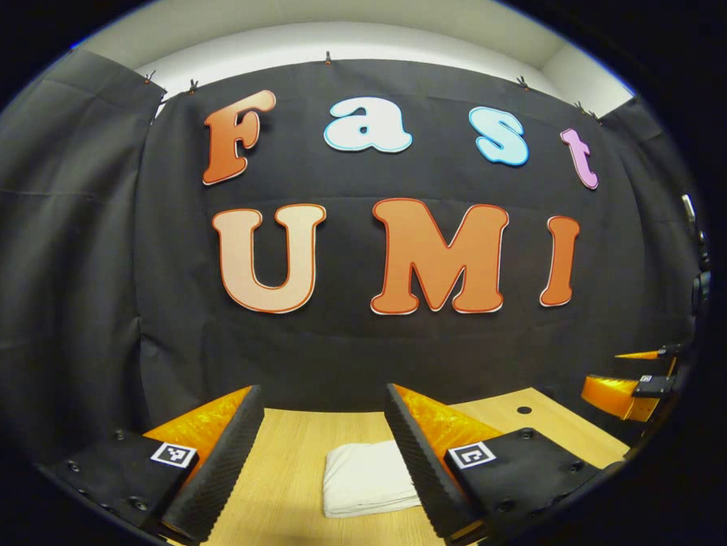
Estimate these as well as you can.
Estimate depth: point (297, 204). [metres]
0.53 metres
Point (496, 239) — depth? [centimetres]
55 centimetres
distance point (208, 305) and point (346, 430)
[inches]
20 inches
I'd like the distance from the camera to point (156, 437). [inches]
2 inches
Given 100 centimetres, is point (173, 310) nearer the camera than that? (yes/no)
yes
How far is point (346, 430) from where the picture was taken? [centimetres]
51 centimetres
